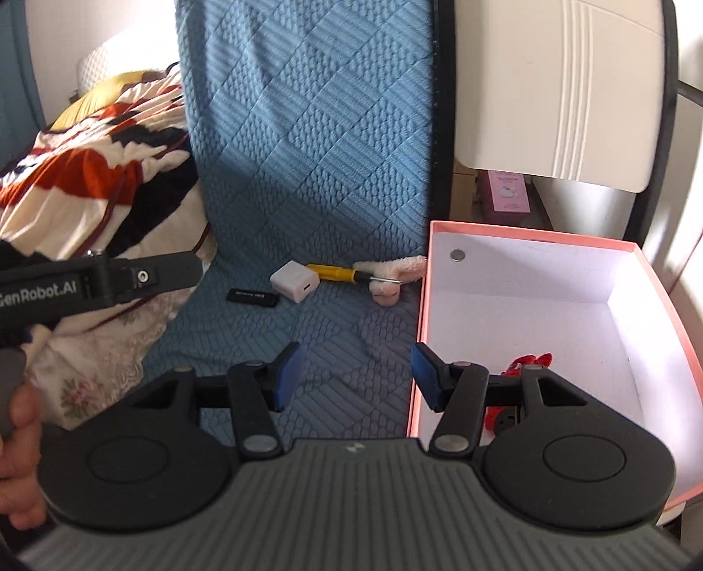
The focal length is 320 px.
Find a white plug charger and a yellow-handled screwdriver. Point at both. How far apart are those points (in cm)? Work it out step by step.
White plug charger: pixel (294, 280), depth ≈ 45.9 cm
Yellow-handled screwdriver: pixel (328, 272), depth ≈ 47.4 cm
Difference across the image ≈ 5.0 cm
Depth difference = 47.4 - 45.9 = 1.5 cm
Distance = sqrt(difference across the image^2 + depth difference^2) = sqrt(5.0^2 + 1.5^2) = 5.2 cm
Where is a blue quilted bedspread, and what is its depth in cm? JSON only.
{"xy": [308, 99], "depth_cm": 35.9}
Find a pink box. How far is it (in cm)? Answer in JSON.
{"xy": [504, 191], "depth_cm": 115.1}
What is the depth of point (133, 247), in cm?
36.8
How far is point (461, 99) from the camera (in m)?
0.31
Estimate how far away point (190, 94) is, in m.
0.37
